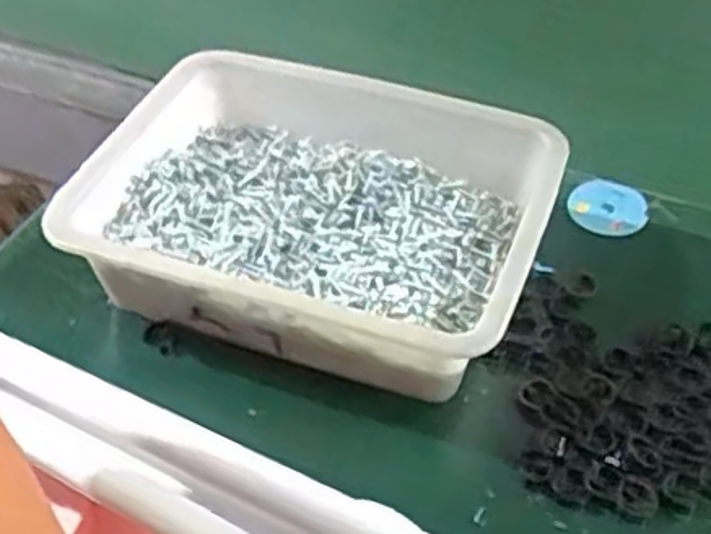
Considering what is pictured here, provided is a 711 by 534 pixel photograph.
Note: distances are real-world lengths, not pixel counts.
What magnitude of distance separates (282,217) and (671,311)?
218 mm

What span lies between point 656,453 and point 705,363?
66 mm

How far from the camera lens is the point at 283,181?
55.6 cm

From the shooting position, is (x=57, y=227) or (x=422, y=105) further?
(x=422, y=105)

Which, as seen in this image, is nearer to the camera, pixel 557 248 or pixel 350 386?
pixel 350 386

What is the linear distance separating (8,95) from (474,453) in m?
0.545

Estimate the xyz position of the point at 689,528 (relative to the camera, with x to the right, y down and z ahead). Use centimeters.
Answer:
(15.0, 11.7, 42.8)

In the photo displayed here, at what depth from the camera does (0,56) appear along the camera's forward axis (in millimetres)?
830

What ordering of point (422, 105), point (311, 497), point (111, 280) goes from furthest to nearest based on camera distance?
point (422, 105) → point (111, 280) → point (311, 497)

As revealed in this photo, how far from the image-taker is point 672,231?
1.878ft

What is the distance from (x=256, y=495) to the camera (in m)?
0.312

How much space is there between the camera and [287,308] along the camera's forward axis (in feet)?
1.435

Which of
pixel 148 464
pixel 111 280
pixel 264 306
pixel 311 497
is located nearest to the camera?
pixel 311 497

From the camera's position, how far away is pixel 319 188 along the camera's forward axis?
1.820 feet

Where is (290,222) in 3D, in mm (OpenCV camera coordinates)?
(-36, -25, 530)

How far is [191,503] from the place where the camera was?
12.80 inches

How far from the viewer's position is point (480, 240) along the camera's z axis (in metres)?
0.531

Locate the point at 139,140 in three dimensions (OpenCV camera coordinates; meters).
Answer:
(-0.119, -0.069, 0.529)

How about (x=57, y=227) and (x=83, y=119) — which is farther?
(x=83, y=119)

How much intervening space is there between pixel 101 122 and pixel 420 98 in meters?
0.355

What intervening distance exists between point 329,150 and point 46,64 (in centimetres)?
38.0

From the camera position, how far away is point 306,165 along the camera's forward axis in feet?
1.854

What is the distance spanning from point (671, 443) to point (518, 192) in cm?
16.5
